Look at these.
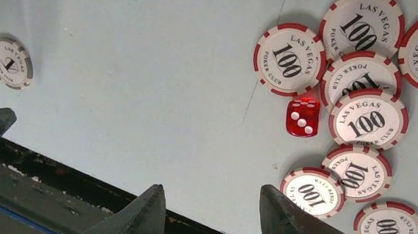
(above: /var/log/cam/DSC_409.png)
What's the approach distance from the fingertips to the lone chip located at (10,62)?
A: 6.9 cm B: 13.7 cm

B

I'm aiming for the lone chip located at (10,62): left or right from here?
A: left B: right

A

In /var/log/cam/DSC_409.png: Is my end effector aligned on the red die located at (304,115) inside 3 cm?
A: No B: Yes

A

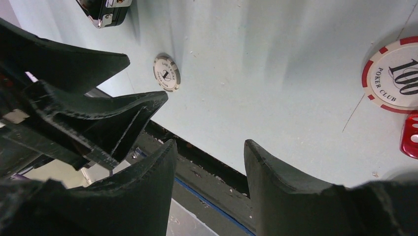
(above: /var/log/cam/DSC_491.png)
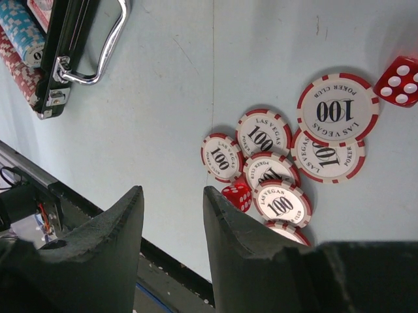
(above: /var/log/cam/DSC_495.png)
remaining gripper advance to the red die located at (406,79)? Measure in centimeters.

1.9 cm

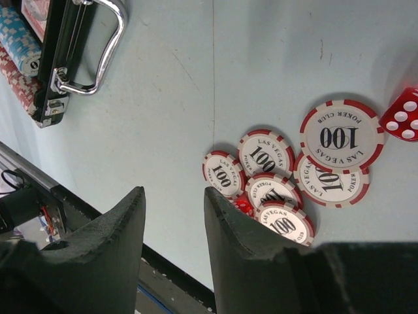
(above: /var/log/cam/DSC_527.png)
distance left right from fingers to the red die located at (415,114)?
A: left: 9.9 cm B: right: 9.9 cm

B

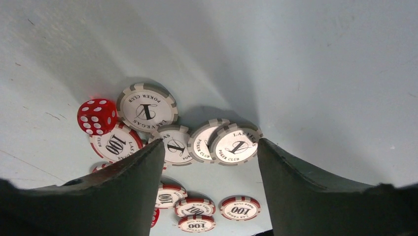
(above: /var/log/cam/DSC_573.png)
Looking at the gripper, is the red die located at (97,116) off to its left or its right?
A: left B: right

A

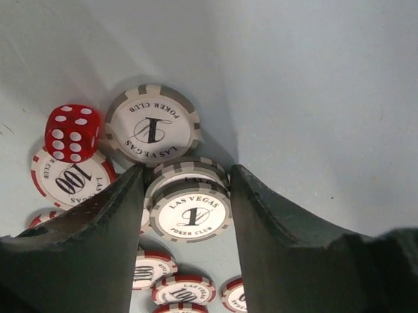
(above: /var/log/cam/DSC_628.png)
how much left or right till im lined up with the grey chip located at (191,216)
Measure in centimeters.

right: 0.2 cm

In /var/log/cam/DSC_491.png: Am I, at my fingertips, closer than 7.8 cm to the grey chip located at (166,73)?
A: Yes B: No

B

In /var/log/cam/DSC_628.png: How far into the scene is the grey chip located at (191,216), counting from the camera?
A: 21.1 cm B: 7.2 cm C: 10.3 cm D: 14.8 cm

D

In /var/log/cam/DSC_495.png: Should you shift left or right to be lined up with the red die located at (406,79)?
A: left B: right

B

